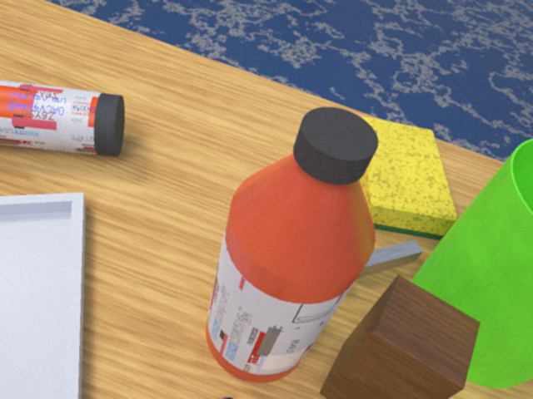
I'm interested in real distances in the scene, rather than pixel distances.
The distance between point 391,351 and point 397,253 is 14.0 cm.
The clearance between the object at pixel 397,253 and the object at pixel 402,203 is 1.7 cm.
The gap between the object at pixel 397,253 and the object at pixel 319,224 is 5.0 cm.
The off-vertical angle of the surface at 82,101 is 80°.
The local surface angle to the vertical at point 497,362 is 2°.
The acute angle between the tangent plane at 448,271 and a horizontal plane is 89°.
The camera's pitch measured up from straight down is 42°.
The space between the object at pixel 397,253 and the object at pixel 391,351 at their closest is 5.2 cm.
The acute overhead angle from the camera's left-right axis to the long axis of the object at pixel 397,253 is 22°.
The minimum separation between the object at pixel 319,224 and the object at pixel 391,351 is 1.8 cm.
